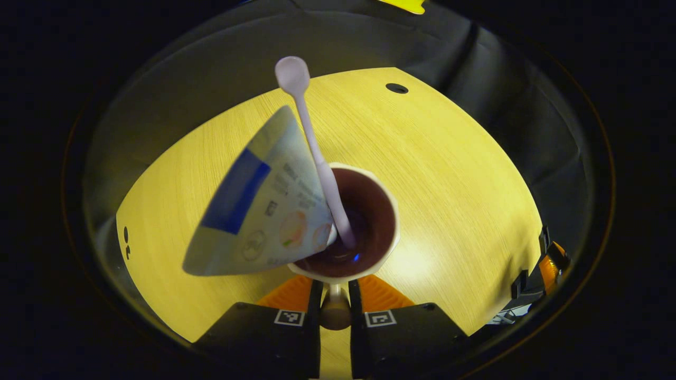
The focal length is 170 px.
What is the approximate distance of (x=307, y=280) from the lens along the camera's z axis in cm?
10.4

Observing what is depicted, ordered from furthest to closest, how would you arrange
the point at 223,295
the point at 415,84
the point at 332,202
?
1. the point at 415,84
2. the point at 223,295
3. the point at 332,202

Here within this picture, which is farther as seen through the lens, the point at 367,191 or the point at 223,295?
the point at 223,295

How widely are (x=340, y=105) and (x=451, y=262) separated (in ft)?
1.162

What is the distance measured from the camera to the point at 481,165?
24.7cm

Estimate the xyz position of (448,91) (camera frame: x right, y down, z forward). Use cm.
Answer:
(43.9, -45.8, 43.5)

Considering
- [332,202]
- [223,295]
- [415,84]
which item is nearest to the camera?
[332,202]

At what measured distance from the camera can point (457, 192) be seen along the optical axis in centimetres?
21.9

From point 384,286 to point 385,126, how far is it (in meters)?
0.269

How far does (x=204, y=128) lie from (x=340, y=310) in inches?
16.94

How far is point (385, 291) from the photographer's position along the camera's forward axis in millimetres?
88

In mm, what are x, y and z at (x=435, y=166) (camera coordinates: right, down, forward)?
(159, -49, 236)

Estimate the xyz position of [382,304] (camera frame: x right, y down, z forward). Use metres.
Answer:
(0.026, 0.071, 0.074)

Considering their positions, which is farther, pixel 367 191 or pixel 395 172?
pixel 395 172

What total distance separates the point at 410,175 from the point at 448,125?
200 mm

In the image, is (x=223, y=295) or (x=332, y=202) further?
(x=223, y=295)

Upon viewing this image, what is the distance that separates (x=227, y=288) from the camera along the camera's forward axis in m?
0.165

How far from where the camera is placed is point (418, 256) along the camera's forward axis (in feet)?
0.613

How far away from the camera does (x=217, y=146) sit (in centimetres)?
24.7

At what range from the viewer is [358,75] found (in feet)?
1.112

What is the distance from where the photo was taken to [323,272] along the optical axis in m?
0.088

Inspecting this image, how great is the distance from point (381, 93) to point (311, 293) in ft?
1.342

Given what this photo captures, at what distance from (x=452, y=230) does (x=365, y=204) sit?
177 mm
